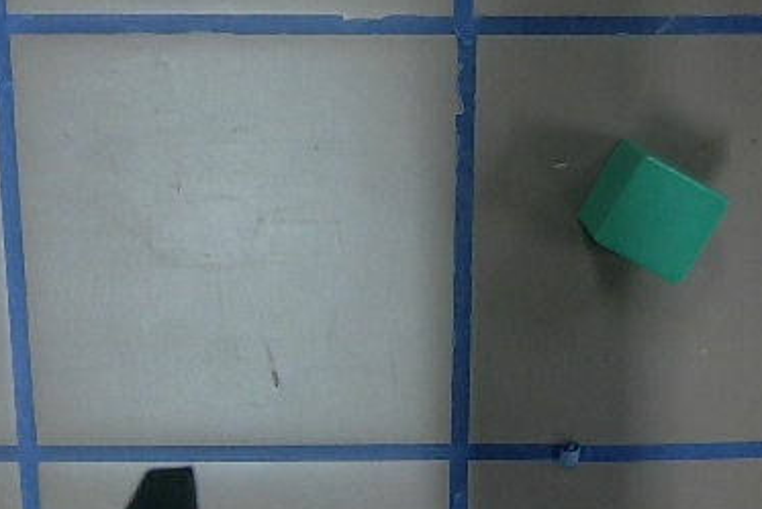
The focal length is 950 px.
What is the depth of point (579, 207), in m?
0.506
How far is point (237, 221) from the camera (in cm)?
50.6
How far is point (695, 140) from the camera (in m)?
0.501
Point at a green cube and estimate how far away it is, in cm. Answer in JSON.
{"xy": [648, 211], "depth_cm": 45.2}
